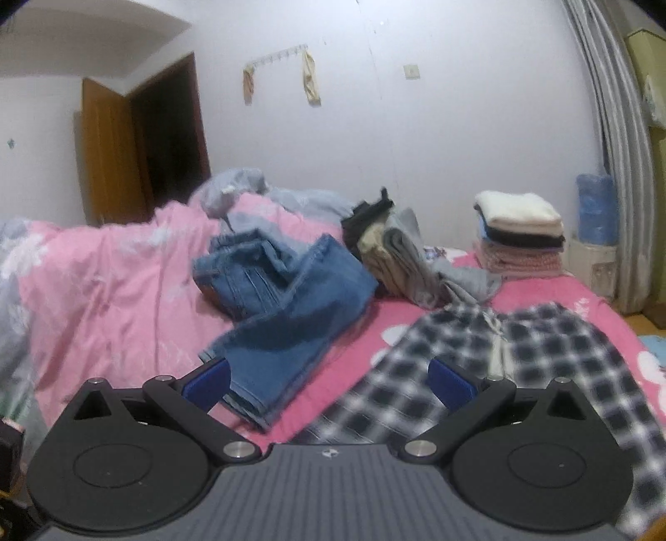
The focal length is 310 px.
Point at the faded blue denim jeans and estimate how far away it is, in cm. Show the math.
Position in the image: (292, 303)
Opposite edges: (202, 258), (322, 356)
Apparent size = sqrt((322 - 202)**2 + (356 - 258)**2) = 155 px
Physical size ~ 26.9 cm
Depth = focal length * physical size / apparent size = 310 * 26.9 / 155 = 53.8 cm
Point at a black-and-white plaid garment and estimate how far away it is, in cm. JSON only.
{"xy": [549, 342], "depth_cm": 42.7}
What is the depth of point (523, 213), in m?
0.671
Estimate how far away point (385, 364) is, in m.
0.497
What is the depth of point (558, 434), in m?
0.050
